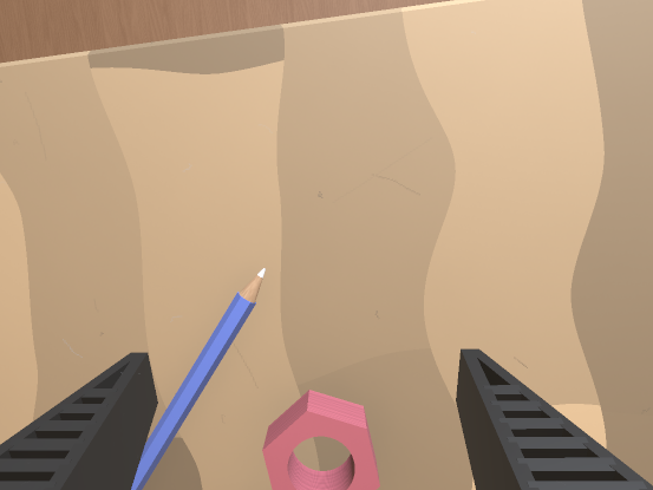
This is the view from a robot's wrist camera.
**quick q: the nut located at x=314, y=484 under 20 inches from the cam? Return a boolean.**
true

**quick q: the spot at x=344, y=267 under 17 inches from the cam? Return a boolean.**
true

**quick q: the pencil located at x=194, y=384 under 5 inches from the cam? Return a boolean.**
false

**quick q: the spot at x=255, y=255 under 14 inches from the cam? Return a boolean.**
true

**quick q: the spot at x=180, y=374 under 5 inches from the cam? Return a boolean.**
false

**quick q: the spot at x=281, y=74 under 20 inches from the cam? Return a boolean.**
true

